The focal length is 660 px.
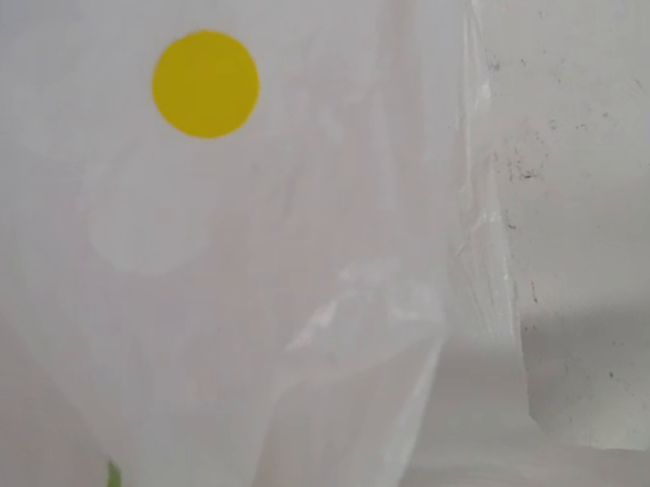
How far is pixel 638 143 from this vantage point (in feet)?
1.099

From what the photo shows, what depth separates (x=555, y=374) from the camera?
11.24 inches

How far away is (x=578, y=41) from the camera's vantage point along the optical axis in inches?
13.66

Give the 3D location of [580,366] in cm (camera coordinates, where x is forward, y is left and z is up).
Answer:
(29.0, -10.6, -4.9)

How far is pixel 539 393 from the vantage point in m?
0.281

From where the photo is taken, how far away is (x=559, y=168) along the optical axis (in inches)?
12.57

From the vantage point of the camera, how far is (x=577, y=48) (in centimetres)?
34.6

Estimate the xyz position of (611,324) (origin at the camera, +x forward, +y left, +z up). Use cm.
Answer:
(29.9, -12.2, -3.3)

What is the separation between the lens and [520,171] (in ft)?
1.029

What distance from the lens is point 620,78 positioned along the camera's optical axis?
346 mm

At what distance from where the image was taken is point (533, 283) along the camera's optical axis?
0.973 feet
